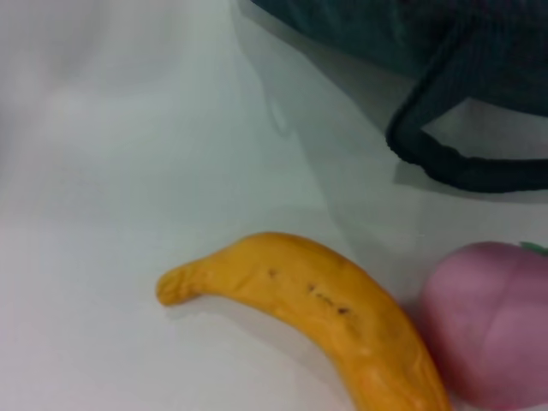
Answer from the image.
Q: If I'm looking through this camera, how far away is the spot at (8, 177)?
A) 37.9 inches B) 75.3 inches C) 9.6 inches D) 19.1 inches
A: C) 9.6 inches
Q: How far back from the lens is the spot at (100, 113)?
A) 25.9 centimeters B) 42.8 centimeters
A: A) 25.9 centimeters
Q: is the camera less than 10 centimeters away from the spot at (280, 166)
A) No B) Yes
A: A) No
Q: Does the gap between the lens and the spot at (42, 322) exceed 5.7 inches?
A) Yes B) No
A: A) Yes
